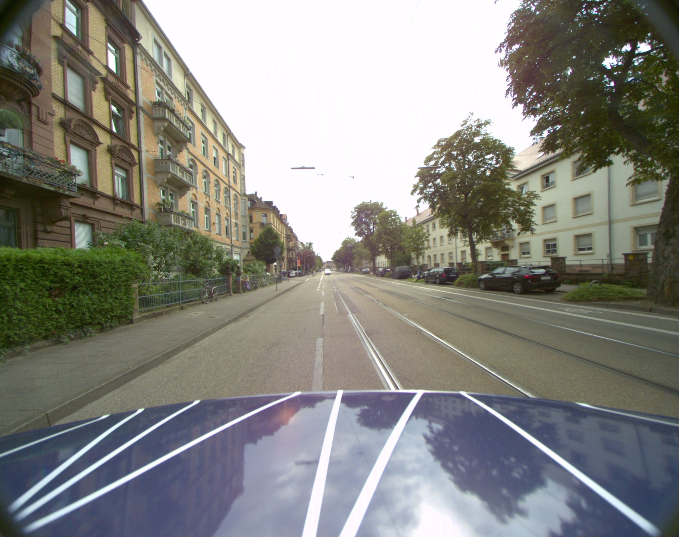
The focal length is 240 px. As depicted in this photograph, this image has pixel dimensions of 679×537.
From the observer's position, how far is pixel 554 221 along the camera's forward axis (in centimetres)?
2086

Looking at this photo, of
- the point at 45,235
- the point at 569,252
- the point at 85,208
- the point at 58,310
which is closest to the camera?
the point at 58,310

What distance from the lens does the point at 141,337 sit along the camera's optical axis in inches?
243

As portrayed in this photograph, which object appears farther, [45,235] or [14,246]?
[45,235]

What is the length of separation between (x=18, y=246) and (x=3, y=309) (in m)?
8.49

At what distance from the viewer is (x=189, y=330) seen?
6.97 m

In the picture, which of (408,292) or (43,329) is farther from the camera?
(408,292)

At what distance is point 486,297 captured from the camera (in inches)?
445

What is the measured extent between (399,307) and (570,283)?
39.4 feet

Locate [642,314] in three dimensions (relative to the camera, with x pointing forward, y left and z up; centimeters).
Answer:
(689, -871, -125)

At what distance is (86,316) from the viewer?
18.8ft

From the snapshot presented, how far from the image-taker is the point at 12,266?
14.5 feet

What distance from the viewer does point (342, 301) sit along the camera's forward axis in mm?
12392

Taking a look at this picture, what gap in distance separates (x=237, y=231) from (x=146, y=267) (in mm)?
26056

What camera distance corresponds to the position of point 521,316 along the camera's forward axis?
707 cm

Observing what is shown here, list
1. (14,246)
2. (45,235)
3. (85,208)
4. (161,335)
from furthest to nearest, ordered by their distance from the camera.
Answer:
(85,208) > (45,235) > (14,246) > (161,335)

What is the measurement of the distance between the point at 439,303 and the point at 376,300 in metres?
2.96

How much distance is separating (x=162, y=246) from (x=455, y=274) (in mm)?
19198

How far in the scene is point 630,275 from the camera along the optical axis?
11.1m

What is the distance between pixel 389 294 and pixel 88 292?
12.0 metres

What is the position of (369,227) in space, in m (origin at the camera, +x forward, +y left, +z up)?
(45.23, -5.45, 8.22)

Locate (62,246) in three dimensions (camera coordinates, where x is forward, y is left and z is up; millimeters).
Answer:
(10770, 12591, 1090)

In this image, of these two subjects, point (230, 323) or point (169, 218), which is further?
point (169, 218)
